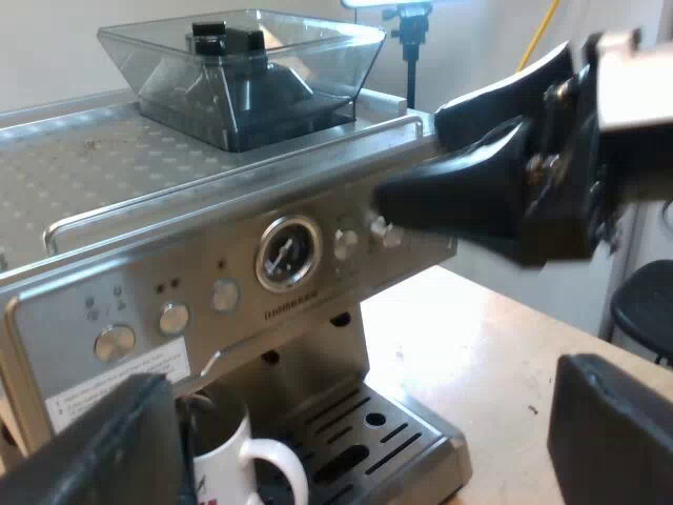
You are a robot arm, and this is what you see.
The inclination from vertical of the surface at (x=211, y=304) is 1 degree.
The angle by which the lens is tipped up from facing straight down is 62 degrees.
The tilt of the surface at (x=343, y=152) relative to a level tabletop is 18 degrees.
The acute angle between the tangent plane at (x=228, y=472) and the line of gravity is 0 degrees.
